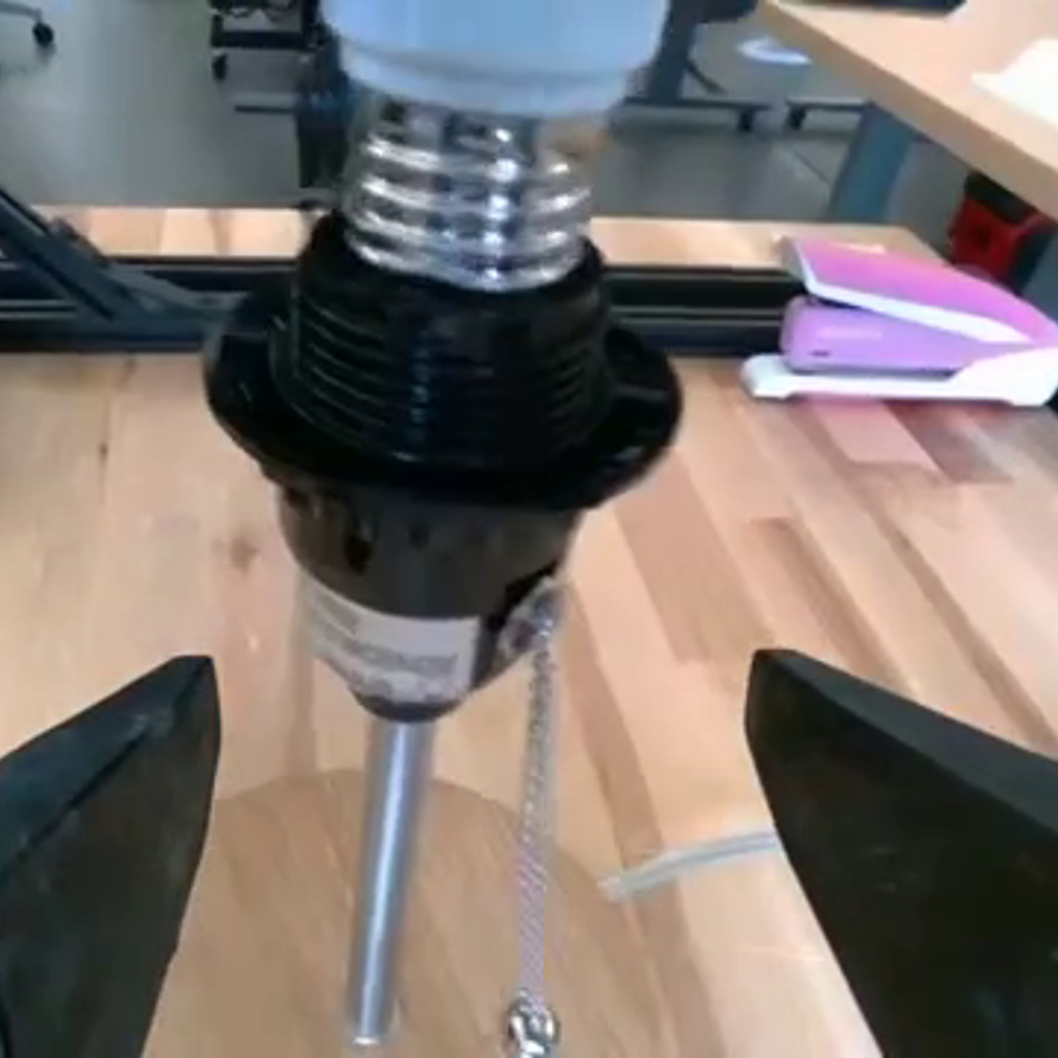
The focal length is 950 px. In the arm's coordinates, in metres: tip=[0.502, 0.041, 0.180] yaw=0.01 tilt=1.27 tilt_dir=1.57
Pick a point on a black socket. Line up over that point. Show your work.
Black socket: pixel (439, 415)
Where the gripper would land: below the picture
Offset right in the picture ≈ -0.008 m
Offset up in the picture ≈ 0.013 m
Picture right, in the arm's axes = (cos(yaw), sin(yaw)) = (cos(0.01), sin(0.01)) = (1.000, 0.010)
Picture up, in the arm's axes = (-sin(yaw), cos(yaw)) = (-0.010, 1.000)
Move = offset right × picture right + offset up × picture up = -0.008 × (1.000, 0.010) + 0.013 × (-0.010, 1.000) = (-0.008, 0.013) m
New position = tip + move = (0.502, 0.041) + (-0.008, 0.013) = (0.494, 0.054) m
Length of the move = √((-0.008)² + 0.013²) = 0.015 m
Lined up before moving (within 0.02 m)? 0.015 < 0.02, so yes
